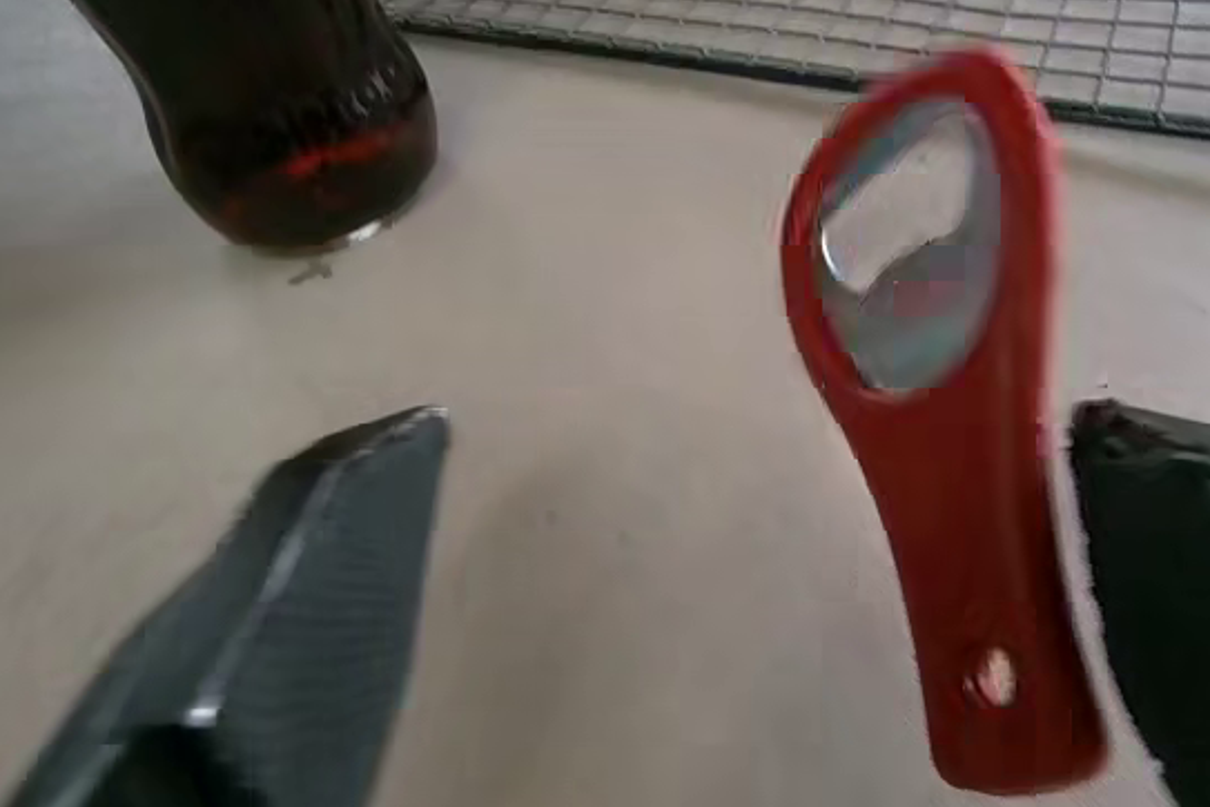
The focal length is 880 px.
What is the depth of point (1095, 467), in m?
0.092
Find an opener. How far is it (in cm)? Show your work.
Pixel: (941, 431)
Opposite edges: (906, 72), (966, 787)
Span in pixels = sqrt((966 - 906)**2 + (787 - 72)**2) = 718 px
Real span ~ 7.3 cm
Distance from the camera = focal length * real span / span in pixels = 880 * 7.3 / 718 = 8.9 cm
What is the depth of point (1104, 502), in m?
0.090
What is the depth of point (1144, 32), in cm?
20.7
